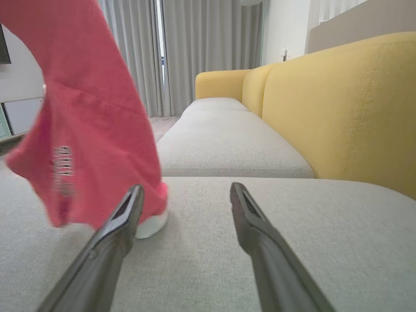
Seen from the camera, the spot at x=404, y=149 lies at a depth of 551 mm.
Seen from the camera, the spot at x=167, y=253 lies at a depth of 247 mm.
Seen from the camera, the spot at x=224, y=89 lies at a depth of 2740 mm.
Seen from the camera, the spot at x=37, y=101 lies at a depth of 2169 mm.
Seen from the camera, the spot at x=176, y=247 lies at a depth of 257 mm.
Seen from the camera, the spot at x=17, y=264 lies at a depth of 222 mm.
